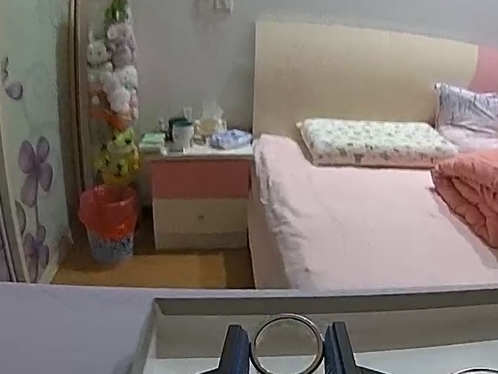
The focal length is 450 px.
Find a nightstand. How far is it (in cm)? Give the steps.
Pixel: (200, 187)
Edge pixels: (199, 146), (202, 248)
Size in pixels = sqrt((202 - 199)**2 + (248 - 146)**2) = 102 px
Real size ~ 45.8 cm
Distance = focal length * real size / size in pixels = 450 * 45.8 / 102 = 202.1 cm
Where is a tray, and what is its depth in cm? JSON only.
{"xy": [420, 339], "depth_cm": 31.9}
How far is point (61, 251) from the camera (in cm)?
184.5
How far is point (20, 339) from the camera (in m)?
0.289
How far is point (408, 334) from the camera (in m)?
0.320
